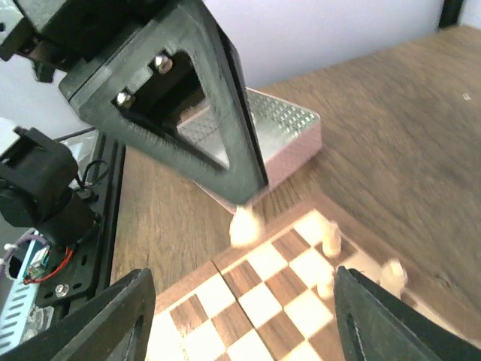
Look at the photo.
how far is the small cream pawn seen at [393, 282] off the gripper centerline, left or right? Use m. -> Close to 0.106 metres to the right.
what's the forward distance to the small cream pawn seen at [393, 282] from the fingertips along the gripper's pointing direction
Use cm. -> Roughly 8.5 centimetres ahead of the tips.
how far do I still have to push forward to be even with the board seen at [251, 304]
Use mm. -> 118 millimetres.
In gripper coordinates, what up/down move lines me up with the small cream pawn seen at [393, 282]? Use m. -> It's 0.080 metres down.
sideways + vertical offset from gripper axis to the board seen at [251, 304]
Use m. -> It's 0.008 metres to the right and 0.140 metres down in the gripper's frame.
